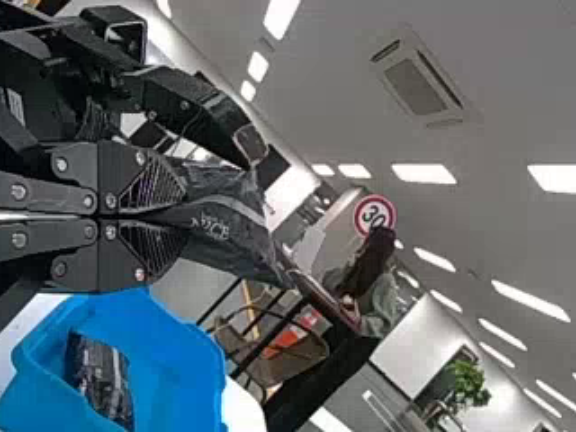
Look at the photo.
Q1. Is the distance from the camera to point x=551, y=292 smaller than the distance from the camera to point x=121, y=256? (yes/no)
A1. No.

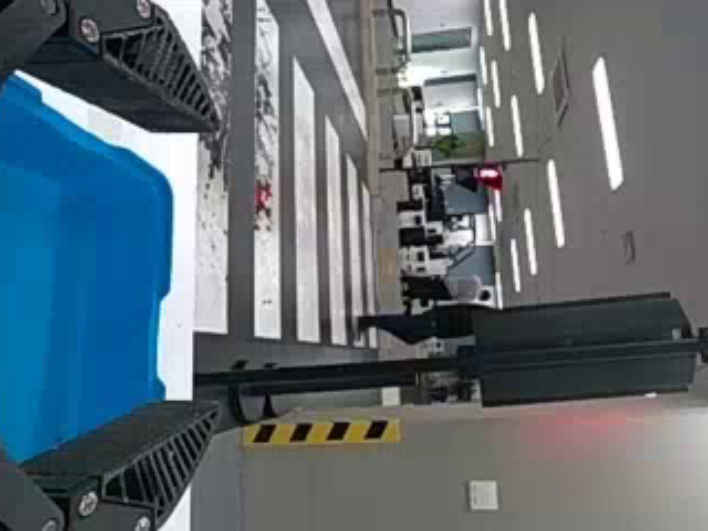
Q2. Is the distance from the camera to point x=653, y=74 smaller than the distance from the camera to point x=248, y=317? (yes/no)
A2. No.

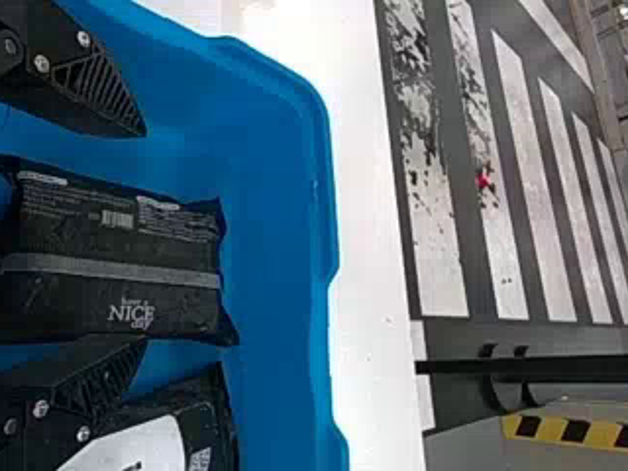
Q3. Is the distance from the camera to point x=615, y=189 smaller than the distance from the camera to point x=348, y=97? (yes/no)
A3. No.

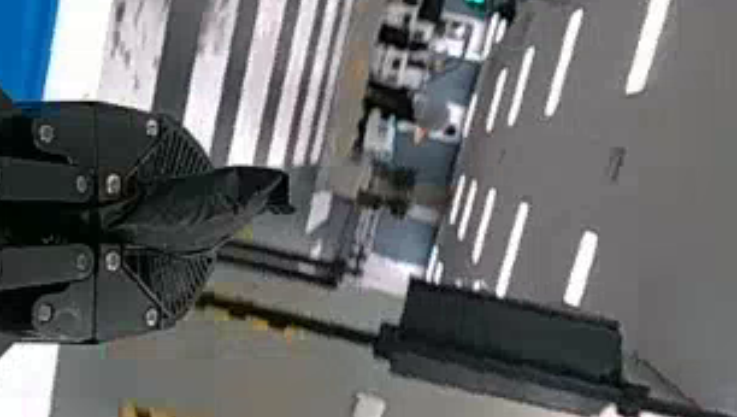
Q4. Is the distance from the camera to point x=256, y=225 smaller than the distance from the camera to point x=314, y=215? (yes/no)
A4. Yes.

